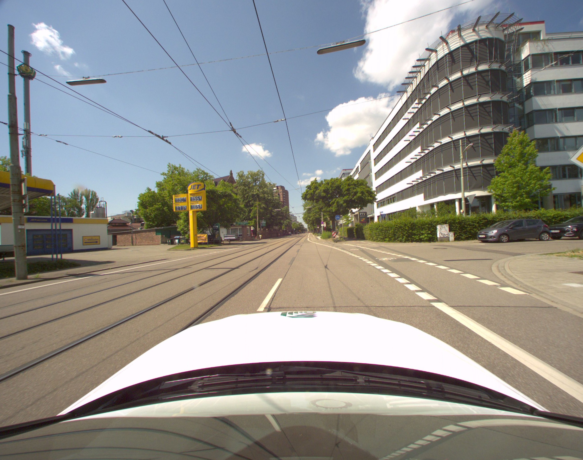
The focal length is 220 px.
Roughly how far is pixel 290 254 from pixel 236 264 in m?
4.76

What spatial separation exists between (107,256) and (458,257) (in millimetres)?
28330

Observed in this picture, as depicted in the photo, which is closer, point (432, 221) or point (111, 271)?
point (111, 271)

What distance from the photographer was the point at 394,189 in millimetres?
37885

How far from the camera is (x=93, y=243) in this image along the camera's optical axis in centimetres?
3014

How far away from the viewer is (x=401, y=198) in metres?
35.0

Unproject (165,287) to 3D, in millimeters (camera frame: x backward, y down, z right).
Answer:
(-6635, 1777, -3963)

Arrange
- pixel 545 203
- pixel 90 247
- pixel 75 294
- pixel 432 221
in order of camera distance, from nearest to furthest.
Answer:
1. pixel 75 294
2. pixel 432 221
3. pixel 545 203
4. pixel 90 247

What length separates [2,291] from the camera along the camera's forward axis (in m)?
7.81

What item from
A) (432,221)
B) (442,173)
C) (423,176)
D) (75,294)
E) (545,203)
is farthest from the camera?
(423,176)

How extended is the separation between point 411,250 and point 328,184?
1911cm

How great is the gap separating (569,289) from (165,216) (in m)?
51.0

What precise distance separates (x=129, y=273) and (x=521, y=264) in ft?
50.9

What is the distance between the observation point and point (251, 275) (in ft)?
26.4

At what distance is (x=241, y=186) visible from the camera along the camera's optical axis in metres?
68.8

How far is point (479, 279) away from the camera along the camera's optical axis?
230 inches

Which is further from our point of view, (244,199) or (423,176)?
(244,199)

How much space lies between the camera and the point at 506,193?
19106mm

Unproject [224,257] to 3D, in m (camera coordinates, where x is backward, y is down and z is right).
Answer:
(-15.21, 1.99, -4.96)

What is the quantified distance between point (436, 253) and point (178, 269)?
12.8 meters

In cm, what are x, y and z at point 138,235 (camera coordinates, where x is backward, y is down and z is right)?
(-4450, 141, -3212)

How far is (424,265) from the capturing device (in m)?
8.26

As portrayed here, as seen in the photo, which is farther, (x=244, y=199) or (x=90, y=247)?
(x=244, y=199)
